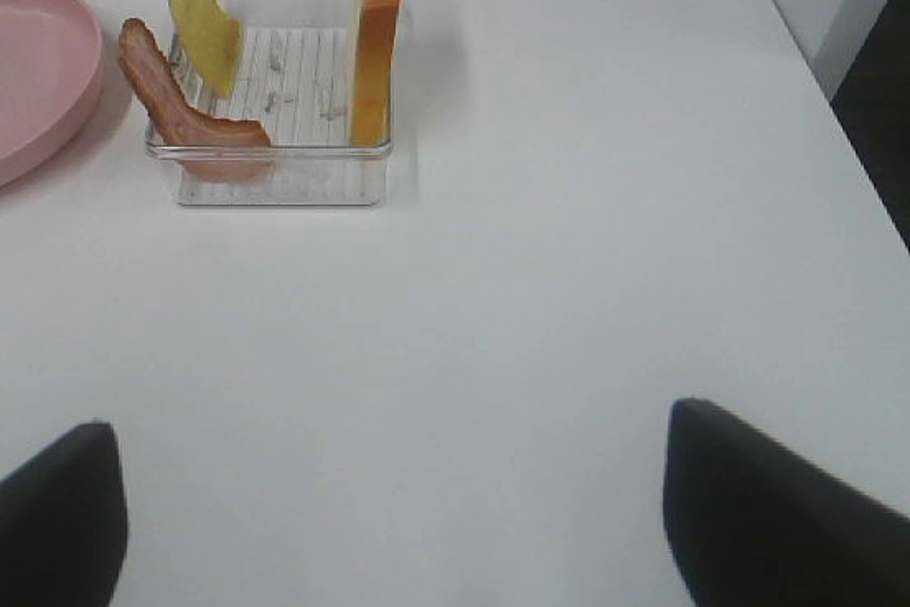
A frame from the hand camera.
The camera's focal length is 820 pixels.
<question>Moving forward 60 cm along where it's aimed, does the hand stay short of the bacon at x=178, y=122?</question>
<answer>No.</answer>
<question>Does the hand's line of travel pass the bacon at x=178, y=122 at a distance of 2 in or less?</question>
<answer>No.</answer>
